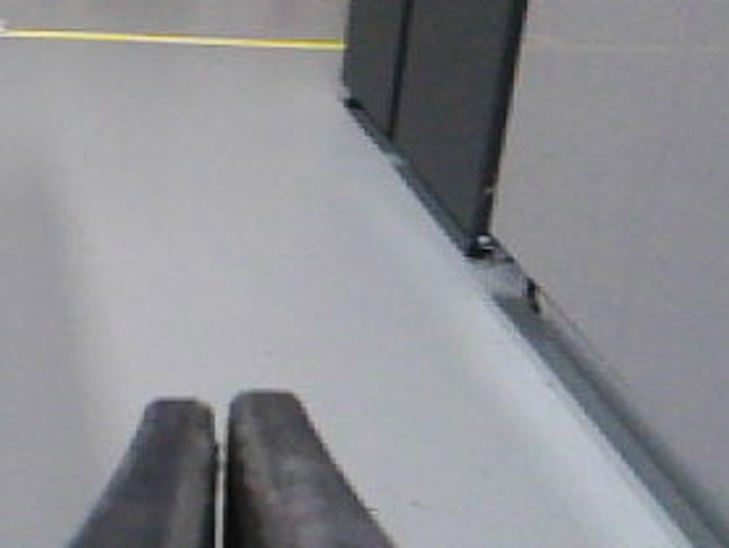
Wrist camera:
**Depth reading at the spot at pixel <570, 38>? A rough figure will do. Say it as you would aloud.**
Two hundred one centimetres.

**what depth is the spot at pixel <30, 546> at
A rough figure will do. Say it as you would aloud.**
One hundred fifty-three centimetres.

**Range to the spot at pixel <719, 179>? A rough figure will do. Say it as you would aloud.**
One hundred sixty-six centimetres.

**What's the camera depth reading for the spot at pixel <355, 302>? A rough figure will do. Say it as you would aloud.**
Two hundred twenty-one centimetres.

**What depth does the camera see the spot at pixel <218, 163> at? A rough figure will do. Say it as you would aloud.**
Two hundred sixty-nine centimetres.

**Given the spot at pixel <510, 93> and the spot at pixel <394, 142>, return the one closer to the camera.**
The spot at pixel <510, 93>.

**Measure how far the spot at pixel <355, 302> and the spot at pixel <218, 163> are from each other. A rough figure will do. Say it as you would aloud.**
Sixty-two centimetres.

